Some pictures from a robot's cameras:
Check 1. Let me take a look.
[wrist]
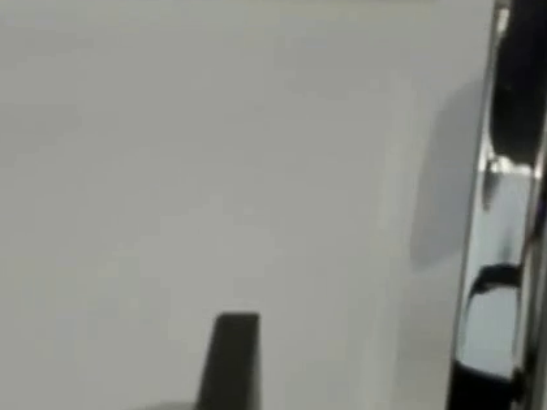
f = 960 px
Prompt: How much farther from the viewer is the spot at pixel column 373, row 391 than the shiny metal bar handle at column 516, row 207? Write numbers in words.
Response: Five centimetres.

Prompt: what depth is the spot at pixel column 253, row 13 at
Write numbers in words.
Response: Twenty centimetres.

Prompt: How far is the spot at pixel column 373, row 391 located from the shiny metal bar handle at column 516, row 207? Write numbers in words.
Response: Six centimetres.

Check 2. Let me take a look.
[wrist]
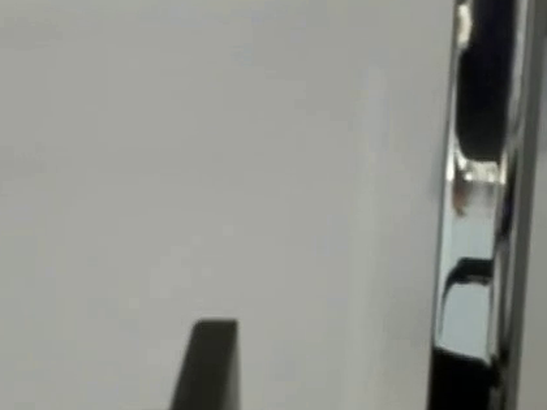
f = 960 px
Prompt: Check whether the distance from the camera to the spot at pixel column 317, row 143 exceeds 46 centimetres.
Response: No.

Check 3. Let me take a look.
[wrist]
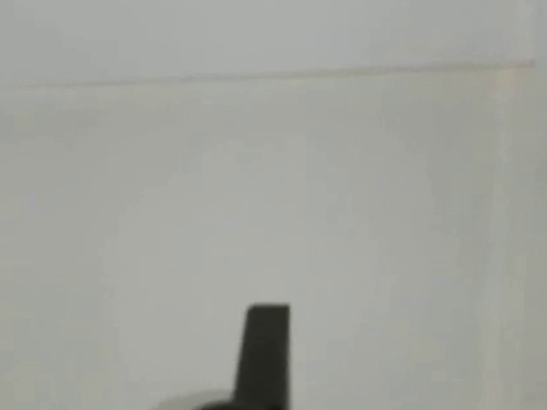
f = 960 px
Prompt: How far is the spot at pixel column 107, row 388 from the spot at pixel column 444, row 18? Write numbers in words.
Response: Thirteen centimetres.

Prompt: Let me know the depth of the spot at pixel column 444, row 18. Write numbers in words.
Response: Twenty-three centimetres.

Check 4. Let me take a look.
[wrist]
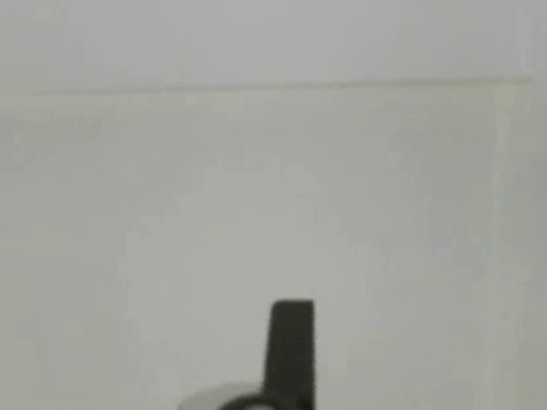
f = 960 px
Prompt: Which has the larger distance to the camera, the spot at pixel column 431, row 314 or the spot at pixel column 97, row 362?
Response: The spot at pixel column 97, row 362.

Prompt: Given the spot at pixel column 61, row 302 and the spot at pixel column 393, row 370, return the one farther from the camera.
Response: The spot at pixel column 61, row 302.

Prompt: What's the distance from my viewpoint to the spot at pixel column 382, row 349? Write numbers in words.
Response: Twenty-three centimetres.

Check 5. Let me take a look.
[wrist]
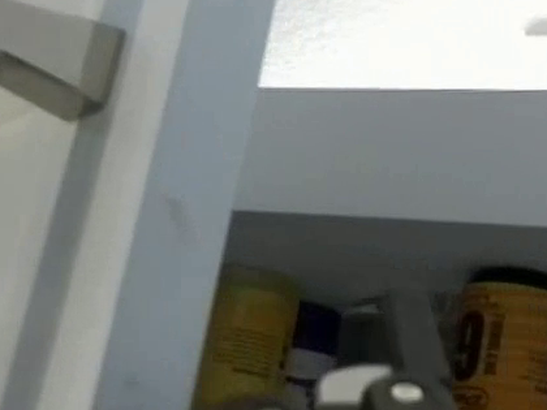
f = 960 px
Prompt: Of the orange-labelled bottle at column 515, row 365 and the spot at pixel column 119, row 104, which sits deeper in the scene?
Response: The orange-labelled bottle at column 515, row 365.

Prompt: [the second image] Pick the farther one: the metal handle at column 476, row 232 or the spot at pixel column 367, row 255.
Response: The spot at pixel column 367, row 255.

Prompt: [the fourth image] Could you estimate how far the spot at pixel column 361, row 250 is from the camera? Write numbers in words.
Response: Twenty-four centimetres.

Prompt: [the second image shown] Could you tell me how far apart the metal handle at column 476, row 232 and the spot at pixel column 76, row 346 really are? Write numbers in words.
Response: Twelve centimetres.

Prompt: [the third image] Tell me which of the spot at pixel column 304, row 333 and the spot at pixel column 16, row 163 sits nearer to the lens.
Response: The spot at pixel column 304, row 333.

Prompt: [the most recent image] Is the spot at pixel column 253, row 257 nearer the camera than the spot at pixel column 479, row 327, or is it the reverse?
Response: The spot at pixel column 479, row 327.

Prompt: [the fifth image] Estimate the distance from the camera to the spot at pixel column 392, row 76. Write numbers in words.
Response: Seventy-five centimetres.

